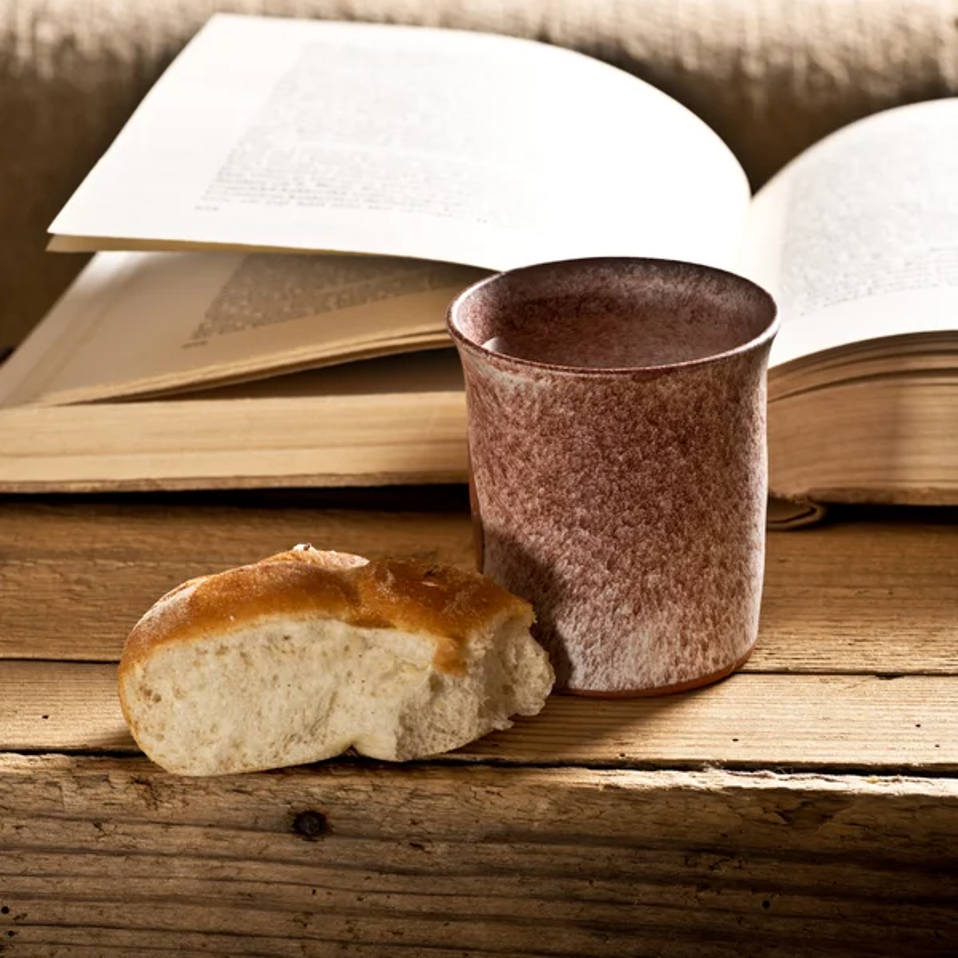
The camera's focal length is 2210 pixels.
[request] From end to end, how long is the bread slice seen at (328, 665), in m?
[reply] Best guess, 0.098 meters.
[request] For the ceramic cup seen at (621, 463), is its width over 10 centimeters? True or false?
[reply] False
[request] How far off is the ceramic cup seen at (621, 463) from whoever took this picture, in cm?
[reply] That's 51.4 centimeters.
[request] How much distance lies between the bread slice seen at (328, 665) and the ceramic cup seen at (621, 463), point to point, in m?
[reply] roughly 0.083 meters
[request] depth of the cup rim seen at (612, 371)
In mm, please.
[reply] It's roughly 504 millimeters from the lens.
